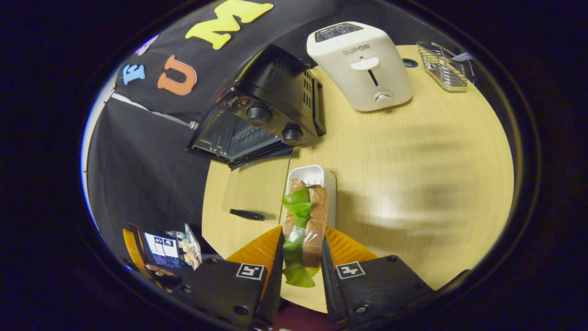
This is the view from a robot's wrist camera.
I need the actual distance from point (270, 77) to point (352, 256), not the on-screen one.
around 10.3 in
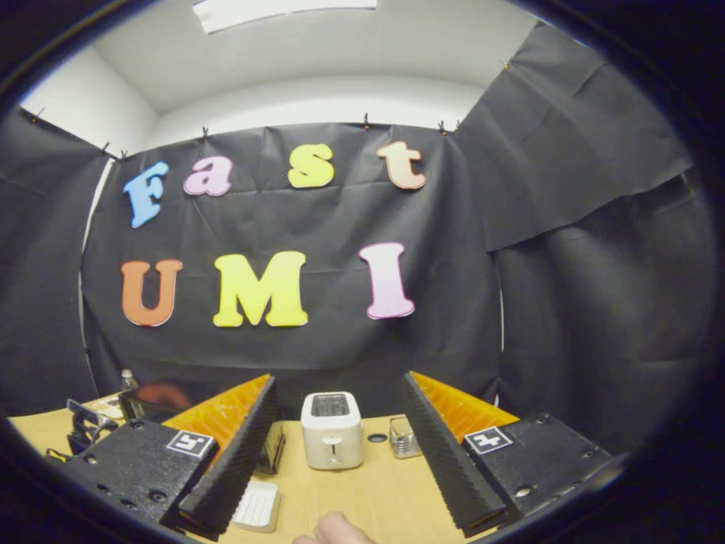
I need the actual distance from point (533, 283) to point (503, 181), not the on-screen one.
around 17.1 in
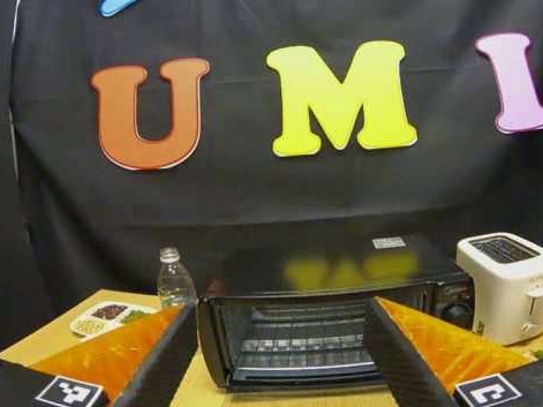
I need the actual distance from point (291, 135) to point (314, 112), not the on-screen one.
around 3.1 in
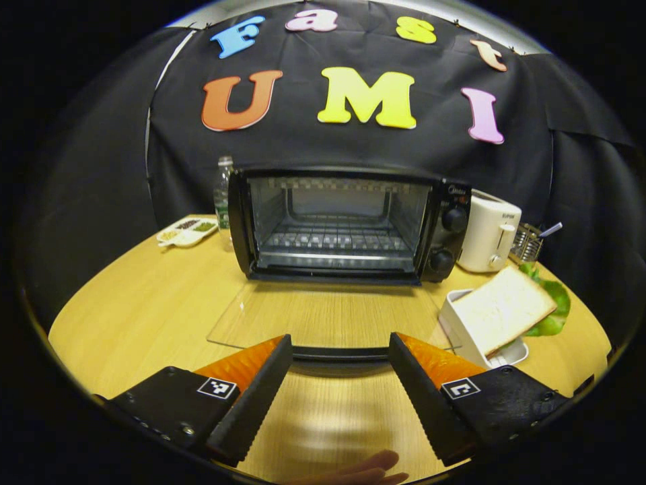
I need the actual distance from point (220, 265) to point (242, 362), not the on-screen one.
around 12.4 in
